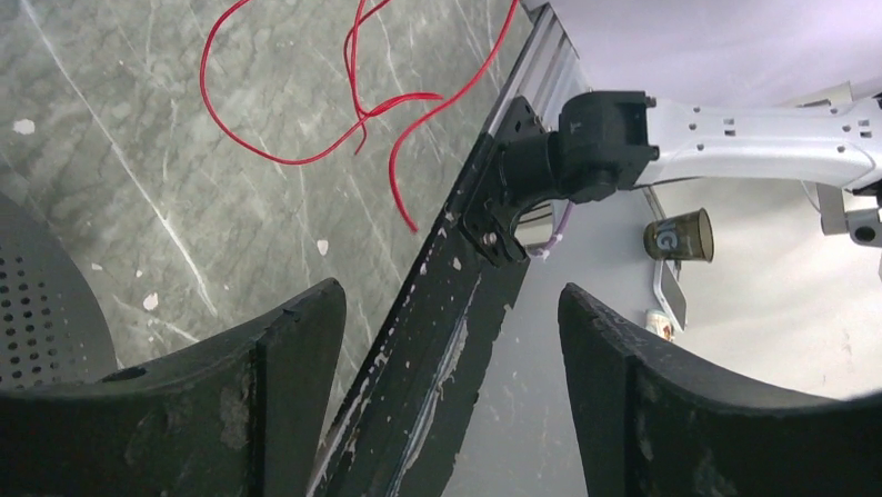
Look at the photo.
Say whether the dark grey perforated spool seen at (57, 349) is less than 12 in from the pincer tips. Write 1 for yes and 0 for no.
1

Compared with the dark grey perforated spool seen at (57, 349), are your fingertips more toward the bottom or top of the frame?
top

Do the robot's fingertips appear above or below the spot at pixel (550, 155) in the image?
below

